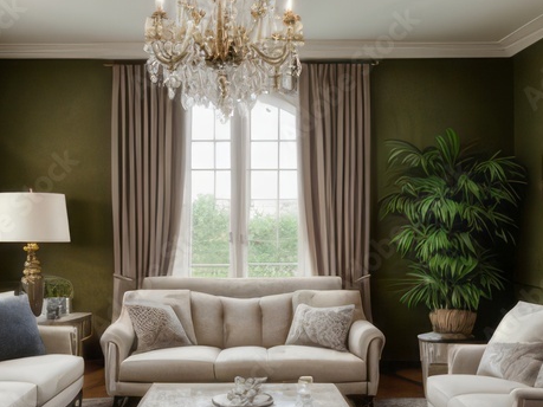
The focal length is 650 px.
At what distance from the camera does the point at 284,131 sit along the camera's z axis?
5.97 meters

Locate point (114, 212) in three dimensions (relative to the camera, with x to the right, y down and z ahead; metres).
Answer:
(-1.39, 0.08, 5.75)

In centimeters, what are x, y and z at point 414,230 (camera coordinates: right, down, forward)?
(119, 23, 543)

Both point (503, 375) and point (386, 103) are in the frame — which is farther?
point (386, 103)

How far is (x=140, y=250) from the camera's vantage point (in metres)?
5.72

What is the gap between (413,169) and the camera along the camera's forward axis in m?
5.86

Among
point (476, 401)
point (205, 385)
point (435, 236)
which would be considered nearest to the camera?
point (476, 401)

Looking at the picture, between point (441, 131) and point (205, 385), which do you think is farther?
point (441, 131)

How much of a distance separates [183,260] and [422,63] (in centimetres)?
280

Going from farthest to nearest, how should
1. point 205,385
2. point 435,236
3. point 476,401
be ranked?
point 435,236 → point 205,385 → point 476,401

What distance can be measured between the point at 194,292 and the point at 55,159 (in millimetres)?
1898

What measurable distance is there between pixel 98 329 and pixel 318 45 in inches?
126

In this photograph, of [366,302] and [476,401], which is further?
[366,302]

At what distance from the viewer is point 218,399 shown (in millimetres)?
3363

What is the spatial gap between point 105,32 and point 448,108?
3069mm

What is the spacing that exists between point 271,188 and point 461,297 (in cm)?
191

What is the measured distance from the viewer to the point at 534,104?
5587 mm

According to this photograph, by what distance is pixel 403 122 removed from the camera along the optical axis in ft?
19.4

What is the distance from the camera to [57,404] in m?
3.83

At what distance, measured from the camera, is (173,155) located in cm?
581

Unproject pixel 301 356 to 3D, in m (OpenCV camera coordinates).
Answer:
(0.20, 1.05, 4.42)

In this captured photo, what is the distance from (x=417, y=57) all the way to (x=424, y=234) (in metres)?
1.66

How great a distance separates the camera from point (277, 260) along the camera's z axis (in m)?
5.93
